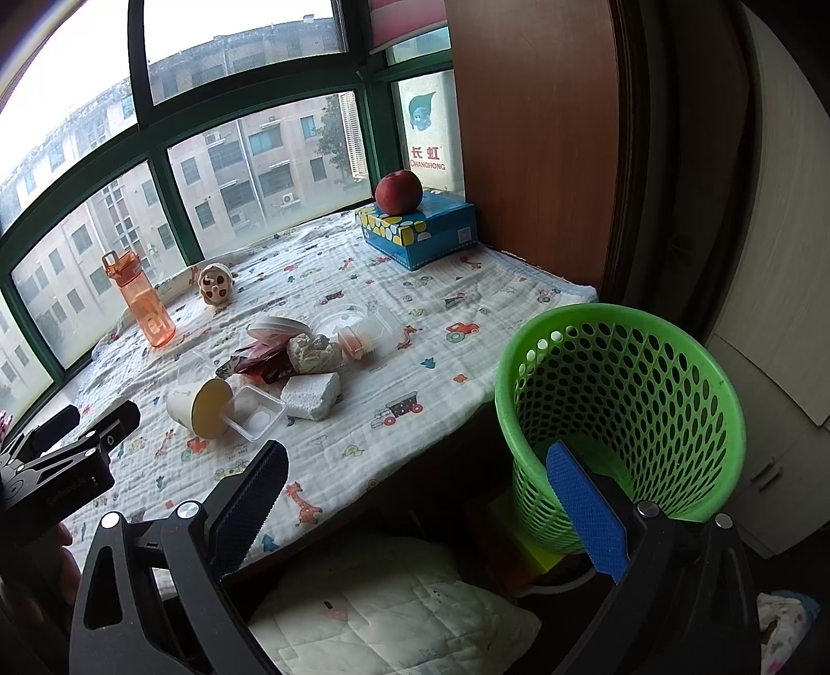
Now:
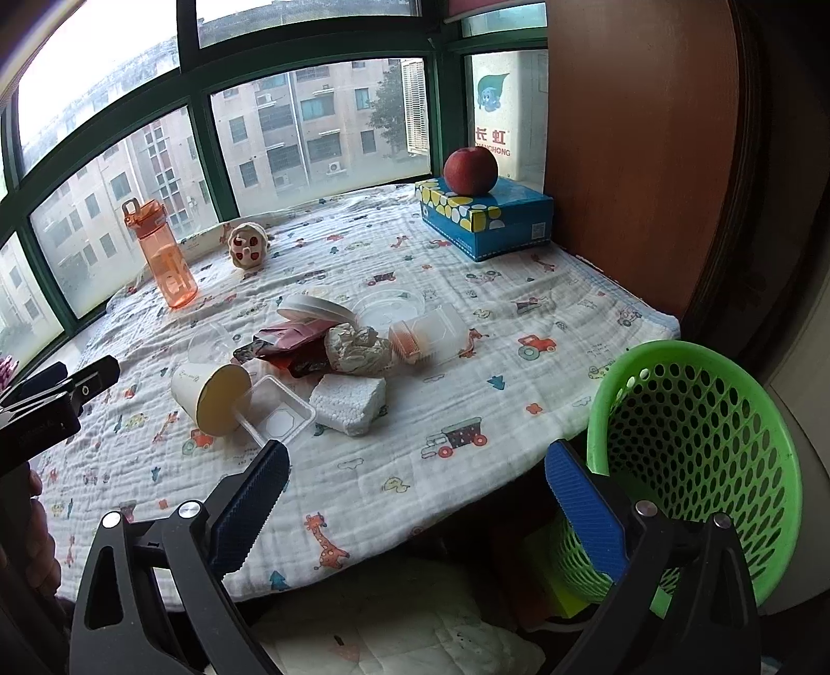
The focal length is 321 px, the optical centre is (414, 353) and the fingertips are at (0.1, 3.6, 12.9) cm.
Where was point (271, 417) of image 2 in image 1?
[252, 418]
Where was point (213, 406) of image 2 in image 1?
[205, 414]
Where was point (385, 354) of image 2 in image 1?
[336, 354]
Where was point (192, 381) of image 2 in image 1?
[185, 396]
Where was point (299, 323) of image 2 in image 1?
[265, 339]
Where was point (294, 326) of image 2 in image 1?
[262, 342]
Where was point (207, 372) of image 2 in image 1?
[196, 386]
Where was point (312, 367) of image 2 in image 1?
[280, 374]
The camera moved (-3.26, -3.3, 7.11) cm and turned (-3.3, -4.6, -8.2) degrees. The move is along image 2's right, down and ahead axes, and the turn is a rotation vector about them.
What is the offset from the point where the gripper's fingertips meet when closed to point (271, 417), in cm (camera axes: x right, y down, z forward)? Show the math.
Match in image 1: (252, 418)
Lens distortion: significant, but it mostly cancels in the depth
Without the rotation = (252, 418) rotated by (3.3, 4.6, 8.2) degrees = (278, 376)
Shift in y = 376 - 417 = -41 px
Pixels from centre = 376 - 353 = 23 px
Depth = (focal length * move down - pixels from centre * move ahead) / shift = (321 * (-3.3) - 23 * 7.11) / (-41) = (-1059.3 - 163.53) / (-41) = -1222.83 / (-41) = 29.8 cm
Right of the camera: about -14.5 cm
Down from the camera: about 6.5 cm
From the fingertips = (right, down, depth) - fingertips = (-14.5, 6.5, 29.8) - (0.1, 3.6, 12.9) = (-14.6, 2.9, 16.9) cm
Between the fingers? no
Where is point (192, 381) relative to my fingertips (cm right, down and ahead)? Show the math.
Match in image 1: (185, 396)
Lens distortion: too large to triangulate
Depth: about 26.2 cm
Right of the camera: about -22.0 cm
Down from the camera: about 2.7 cm
From the fingertips = (right, down, depth) - fingertips = (-22.0, 2.7, 26.2) - (0.1, 3.6, 12.9) = (-22.1, -0.9, 13.3) cm
Between the fingers? no
